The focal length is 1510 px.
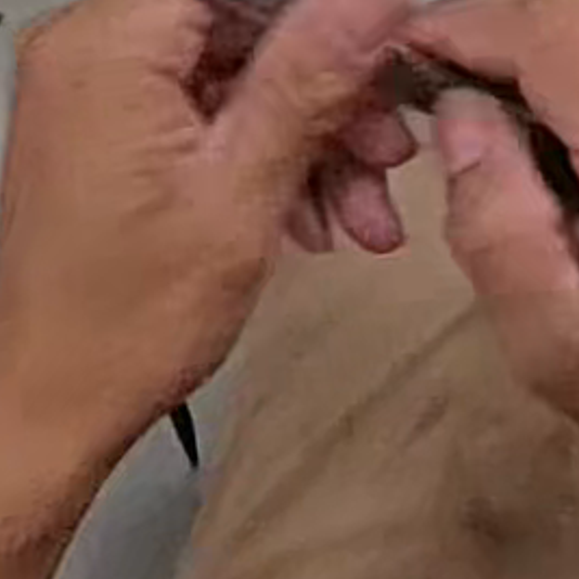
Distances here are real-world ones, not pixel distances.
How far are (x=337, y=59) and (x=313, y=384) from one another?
0.211m

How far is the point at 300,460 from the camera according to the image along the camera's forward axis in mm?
473

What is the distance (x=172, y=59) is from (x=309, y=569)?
8.97 inches

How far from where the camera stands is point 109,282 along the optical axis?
28.0cm

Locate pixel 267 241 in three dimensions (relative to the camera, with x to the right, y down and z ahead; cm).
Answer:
(-0.4, -0.9, 28.6)

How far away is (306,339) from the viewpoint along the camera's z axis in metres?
0.485

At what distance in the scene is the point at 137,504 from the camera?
2.467ft

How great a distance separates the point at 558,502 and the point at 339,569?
0.075 metres

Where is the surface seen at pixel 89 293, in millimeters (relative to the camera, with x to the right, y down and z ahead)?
(-37, 1, 281)

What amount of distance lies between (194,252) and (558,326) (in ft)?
0.236

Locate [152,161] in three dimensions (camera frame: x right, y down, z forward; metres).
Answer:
(-0.025, -0.024, 0.280)

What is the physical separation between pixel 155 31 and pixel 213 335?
0.059m

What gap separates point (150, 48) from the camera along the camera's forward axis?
27.8 cm

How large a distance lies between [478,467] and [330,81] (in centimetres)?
19.3

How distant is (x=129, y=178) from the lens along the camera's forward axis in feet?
0.915

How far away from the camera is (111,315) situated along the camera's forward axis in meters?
0.281

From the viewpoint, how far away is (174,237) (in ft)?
0.923

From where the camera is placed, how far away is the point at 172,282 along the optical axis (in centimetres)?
28.3
